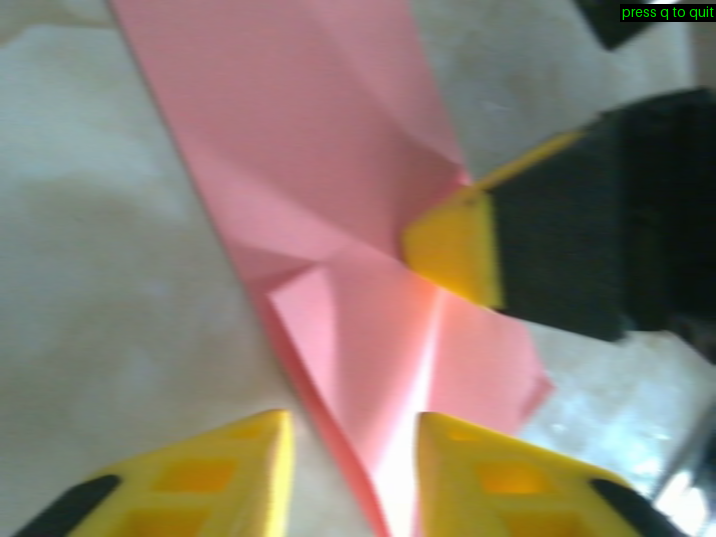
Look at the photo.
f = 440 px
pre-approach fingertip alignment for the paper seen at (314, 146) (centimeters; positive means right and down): -1.3, -4.7
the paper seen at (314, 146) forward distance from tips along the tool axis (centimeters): 7.3
